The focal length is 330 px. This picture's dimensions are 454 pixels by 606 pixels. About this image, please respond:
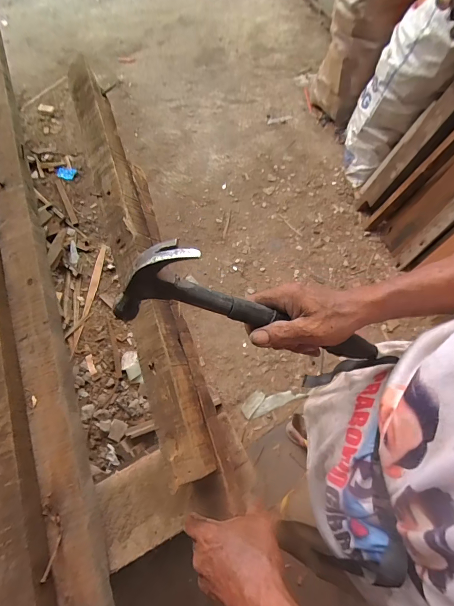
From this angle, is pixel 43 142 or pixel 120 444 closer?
pixel 120 444

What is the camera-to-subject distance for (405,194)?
1.30 metres

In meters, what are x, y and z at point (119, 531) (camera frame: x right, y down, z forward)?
(-0.141, 0.300, 0.433)

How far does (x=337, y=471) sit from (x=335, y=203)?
4.639 ft

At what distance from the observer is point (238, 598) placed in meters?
0.32

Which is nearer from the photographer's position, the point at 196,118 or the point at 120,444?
the point at 120,444

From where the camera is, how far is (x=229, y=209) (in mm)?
1608

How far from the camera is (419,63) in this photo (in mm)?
1081

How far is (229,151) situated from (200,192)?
29.0 centimetres

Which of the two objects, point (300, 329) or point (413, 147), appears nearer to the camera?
point (300, 329)

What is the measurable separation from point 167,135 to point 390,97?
1.08m

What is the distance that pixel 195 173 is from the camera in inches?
66.93

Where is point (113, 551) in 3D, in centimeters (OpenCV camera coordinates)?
(-14.6, 31.9, 42.4)

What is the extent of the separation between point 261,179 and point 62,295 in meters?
1.09

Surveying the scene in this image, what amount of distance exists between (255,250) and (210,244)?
0.718ft

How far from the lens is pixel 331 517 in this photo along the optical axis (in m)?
0.39

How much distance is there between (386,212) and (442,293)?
1.22 meters

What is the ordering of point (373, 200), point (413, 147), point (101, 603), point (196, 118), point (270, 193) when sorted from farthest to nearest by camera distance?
1. point (196, 118)
2. point (270, 193)
3. point (373, 200)
4. point (413, 147)
5. point (101, 603)

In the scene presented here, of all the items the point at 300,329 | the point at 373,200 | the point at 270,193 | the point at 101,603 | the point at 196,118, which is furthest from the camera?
the point at 196,118

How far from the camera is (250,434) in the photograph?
1.25 meters

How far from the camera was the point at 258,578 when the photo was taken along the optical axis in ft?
1.06

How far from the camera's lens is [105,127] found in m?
0.54

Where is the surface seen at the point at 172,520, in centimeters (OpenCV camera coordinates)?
(-7.1, 28.5, 43.2)
